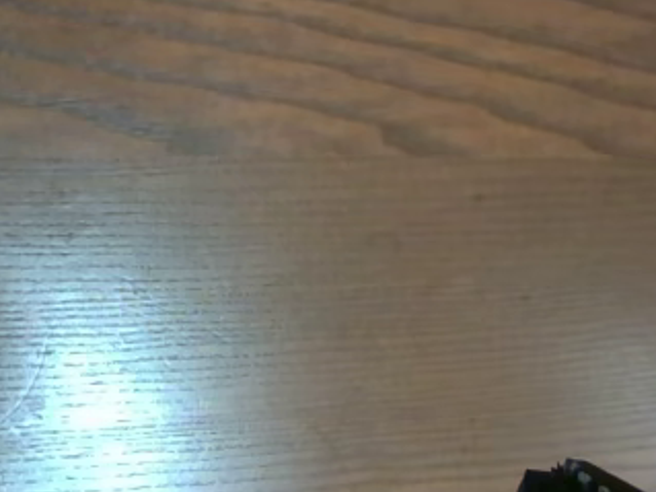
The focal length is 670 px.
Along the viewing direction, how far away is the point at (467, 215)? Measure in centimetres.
~28.2 centimetres
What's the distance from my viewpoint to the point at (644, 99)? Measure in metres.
~0.295 metres
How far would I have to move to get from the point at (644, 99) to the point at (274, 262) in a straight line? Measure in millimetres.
~167 millimetres
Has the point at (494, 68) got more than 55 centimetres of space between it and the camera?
No
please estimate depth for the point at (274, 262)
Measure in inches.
~10.0 inches
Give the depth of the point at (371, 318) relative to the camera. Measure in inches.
~11.1 inches
